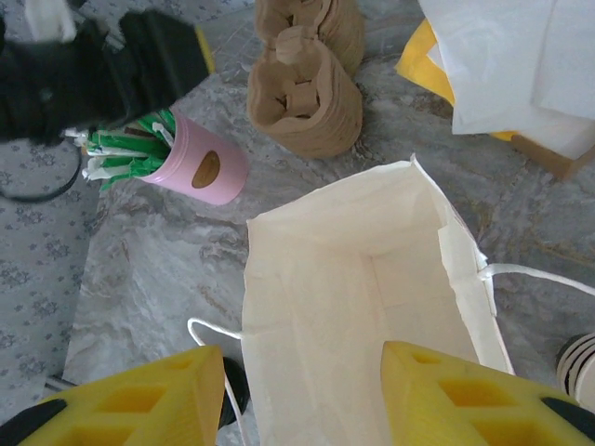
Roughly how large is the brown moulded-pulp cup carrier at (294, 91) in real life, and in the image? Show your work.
Physical span ≈ 15.0 cm
Endpoints: (262, 56), (347, 149)
Span in the image = √((347 - 262)² + (149 - 56)²) = 126 px
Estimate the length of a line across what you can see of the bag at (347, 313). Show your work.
Physical span ≈ 14.4 cm
Endpoints: (241, 338), (490, 280)
Span in the image = √((490 - 241)² + (338 - 280)²) = 256 px
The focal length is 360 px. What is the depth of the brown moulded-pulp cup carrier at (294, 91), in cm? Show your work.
Depth = focal length · physical span / span in the image = 360 · 15.0 / 126 = 42.9 cm
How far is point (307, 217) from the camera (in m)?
0.253
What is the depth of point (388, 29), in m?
0.516
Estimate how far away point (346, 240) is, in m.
0.349
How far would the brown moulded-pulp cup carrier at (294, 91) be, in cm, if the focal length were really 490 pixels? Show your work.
Depth = focal length · physical span / span in the image = 490 · 15.0 / 126 = 58.3 cm
